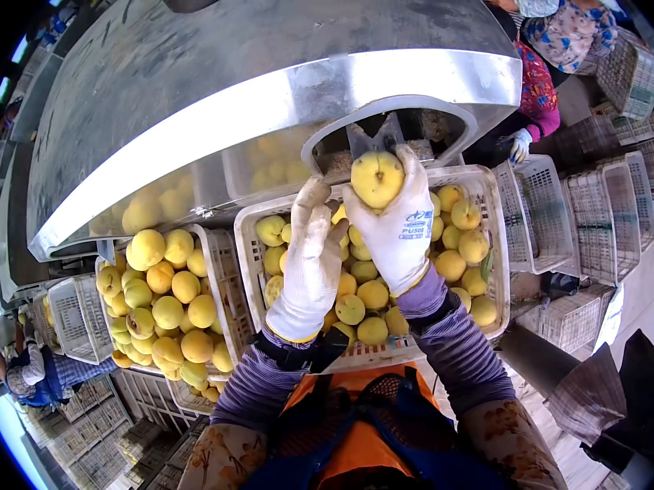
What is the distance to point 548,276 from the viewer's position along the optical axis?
1212 mm

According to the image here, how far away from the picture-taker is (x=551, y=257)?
90.0 centimetres

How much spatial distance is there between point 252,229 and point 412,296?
14.34 inches

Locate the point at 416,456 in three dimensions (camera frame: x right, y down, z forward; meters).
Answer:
(0.079, 0.193, 0.157)

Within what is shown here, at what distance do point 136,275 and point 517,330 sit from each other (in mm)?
1844

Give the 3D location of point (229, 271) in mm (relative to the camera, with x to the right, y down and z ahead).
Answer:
(-234, 61, 568)

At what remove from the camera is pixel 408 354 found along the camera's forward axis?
45.7 cm

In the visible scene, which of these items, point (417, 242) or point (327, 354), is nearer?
point (417, 242)

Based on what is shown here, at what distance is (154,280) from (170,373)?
0.753 feet

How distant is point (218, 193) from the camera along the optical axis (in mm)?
467

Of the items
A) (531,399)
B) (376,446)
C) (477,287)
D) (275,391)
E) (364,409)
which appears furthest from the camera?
(531,399)

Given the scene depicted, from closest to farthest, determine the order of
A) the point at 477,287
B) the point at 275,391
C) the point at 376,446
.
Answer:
the point at 376,446, the point at 275,391, the point at 477,287

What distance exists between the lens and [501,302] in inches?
16.45

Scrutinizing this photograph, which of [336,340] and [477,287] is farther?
[477,287]

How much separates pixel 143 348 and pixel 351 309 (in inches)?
18.35

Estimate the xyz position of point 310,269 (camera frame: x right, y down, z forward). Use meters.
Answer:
(-0.016, 0.023, 0.240)

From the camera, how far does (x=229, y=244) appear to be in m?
0.582

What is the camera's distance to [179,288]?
46.0cm

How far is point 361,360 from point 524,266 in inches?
34.44

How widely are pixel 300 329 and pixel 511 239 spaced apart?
1.091 m

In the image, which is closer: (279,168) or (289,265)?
(289,265)

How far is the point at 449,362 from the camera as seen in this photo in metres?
0.259

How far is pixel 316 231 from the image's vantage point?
235mm
